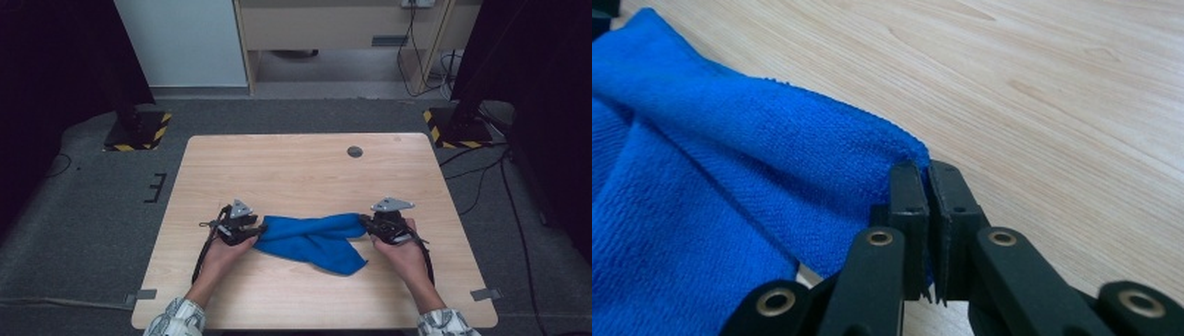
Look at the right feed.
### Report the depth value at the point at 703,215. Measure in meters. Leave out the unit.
0.138

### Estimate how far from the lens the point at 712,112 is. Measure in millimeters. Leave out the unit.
140

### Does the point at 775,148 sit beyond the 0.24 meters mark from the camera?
no

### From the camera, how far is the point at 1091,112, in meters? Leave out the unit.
0.177

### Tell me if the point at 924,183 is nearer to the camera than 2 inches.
no

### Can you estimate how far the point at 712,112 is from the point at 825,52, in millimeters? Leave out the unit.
95

